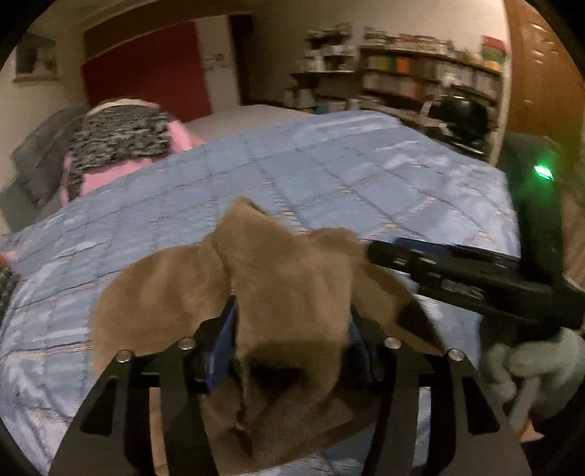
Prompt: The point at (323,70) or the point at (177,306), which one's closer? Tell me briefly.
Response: Should be the point at (177,306).

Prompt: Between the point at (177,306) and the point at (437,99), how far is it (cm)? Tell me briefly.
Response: About 204.9cm apart.

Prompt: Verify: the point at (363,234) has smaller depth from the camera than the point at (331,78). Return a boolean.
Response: True

